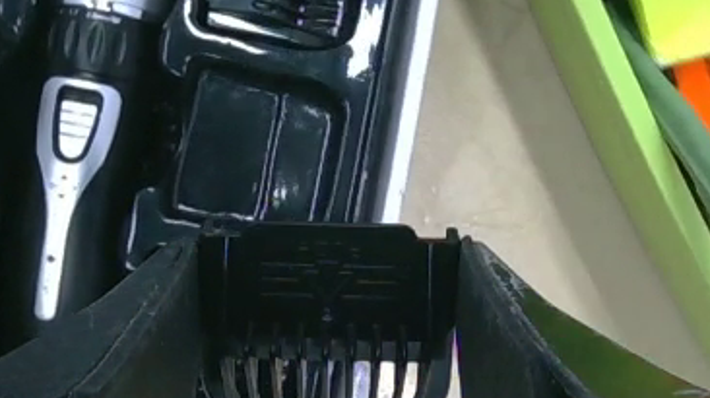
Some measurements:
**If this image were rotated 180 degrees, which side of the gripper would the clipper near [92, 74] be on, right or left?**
right

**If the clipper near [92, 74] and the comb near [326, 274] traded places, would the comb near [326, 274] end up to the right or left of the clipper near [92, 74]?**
left

